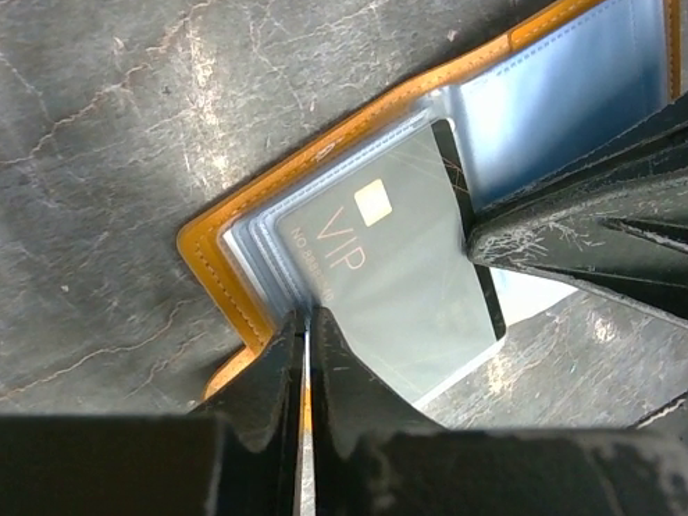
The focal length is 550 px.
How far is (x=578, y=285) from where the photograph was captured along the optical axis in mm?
160

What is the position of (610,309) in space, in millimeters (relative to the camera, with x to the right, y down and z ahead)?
(117, 23, 245)

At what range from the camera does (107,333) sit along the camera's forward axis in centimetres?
13.0

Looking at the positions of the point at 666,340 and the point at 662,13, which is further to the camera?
the point at 666,340

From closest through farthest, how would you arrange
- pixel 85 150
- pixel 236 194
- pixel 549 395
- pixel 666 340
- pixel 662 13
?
1. pixel 85 150
2. pixel 236 194
3. pixel 662 13
4. pixel 549 395
5. pixel 666 340

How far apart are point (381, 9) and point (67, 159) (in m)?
0.08

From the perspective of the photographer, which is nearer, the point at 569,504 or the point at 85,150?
the point at 569,504

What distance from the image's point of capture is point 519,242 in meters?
0.16

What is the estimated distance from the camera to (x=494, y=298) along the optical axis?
180 mm

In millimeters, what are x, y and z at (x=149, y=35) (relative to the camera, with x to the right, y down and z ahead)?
(-40, -46, 109)

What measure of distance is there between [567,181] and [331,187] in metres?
0.07

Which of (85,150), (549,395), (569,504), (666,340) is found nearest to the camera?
(569,504)

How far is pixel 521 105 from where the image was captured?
0.515 feet

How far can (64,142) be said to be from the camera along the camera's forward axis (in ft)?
0.36

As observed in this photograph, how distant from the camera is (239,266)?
0.14m

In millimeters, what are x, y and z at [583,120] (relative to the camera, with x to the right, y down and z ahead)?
(73, -42, 169)

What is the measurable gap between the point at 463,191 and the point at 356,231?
35 mm

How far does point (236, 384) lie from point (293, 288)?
0.05 metres

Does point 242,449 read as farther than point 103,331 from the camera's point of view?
No

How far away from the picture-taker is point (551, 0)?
16.0 cm

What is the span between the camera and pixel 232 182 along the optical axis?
131mm

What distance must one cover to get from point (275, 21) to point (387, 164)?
4.5cm
